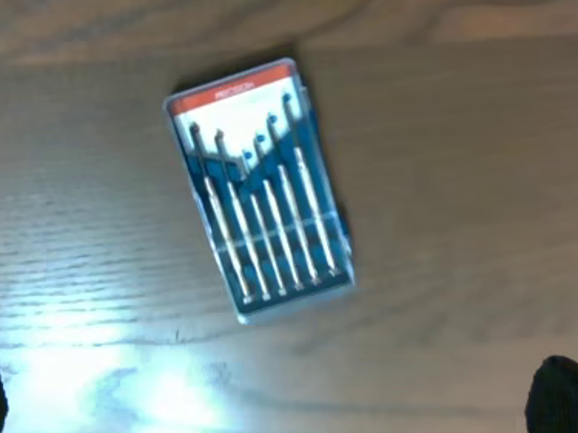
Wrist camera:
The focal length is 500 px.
1. Could you check which is nearer to the camera, the point at (x=43, y=5) or the point at (x=383, y=234)? Tell me briefly.
I'd say the point at (x=43, y=5).
2. The point at (x=484, y=372) or the point at (x=16, y=264): which one is farther away from the camera? Tell me briefly.
the point at (x=484, y=372)
3. Guess how far the point at (x=304, y=302) is from the lens. Tell me briefly.
Approximately 30.1 cm.
4. Say how far the point at (x=304, y=302) is from the point at (x=287, y=122). Tell me briefly.
10.7 cm or so.
5. What's the distance to the point at (x=447, y=167) from the camera position? Tell me briefly.
The point at (x=447, y=167) sits about 29.4 cm away.
6. Please report the distance between the lens and the point at (x=287, y=122). Tell me briefly.
The depth is 27.2 cm.
7. Report the point-to-point distance between the point at (x=447, y=167) and the point at (x=383, y=234). Tell me briefly.
approx 5.3 cm
